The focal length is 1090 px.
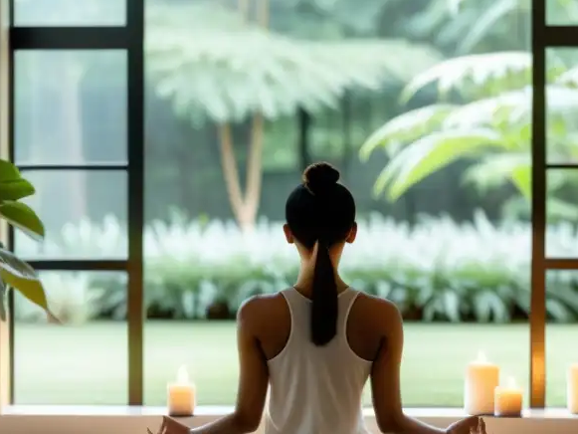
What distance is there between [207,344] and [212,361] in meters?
0.43

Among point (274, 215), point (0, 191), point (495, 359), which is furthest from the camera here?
point (274, 215)

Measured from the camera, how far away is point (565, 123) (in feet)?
13.4

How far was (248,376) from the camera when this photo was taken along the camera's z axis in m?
2.57

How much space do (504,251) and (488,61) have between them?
4.82 feet

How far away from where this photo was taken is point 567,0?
13.2ft

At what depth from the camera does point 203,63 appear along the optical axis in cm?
856

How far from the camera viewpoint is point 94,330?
433cm

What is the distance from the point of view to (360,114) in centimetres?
870

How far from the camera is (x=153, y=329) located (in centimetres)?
743

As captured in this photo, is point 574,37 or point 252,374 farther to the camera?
point 574,37

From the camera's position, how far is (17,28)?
4.03 m

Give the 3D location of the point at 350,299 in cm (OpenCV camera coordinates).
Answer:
(14, 19, 251)

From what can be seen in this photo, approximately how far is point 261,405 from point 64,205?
171cm

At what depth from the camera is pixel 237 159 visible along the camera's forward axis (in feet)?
27.9

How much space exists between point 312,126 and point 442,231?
150cm

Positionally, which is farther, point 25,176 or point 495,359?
point 495,359

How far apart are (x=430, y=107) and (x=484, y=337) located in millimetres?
1781

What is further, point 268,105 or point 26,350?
point 268,105

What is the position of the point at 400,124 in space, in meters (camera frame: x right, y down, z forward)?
(0.80, -0.66, 7.87)

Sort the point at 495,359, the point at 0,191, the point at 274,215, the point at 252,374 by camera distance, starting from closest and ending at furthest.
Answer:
1. the point at 252,374
2. the point at 0,191
3. the point at 495,359
4. the point at 274,215

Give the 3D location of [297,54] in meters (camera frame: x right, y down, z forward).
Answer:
(0.07, -1.28, 8.64)

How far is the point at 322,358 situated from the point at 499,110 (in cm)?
509
